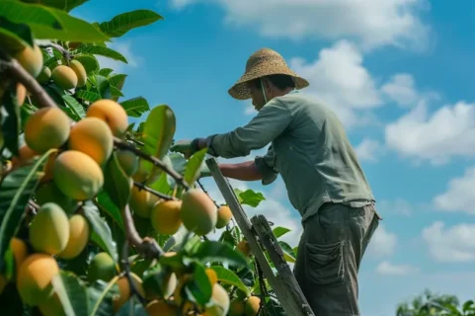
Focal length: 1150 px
Q: What is the distance between the camera and the hat brim? Give it in meters.
A: 4.33 meters
Q: What is the distance between the camera and the green shirt? Give it in meters.
A: 3.99 meters
Q: What is the distance between the camera and the straw hat? Give it in meters.
A: 4.34 meters
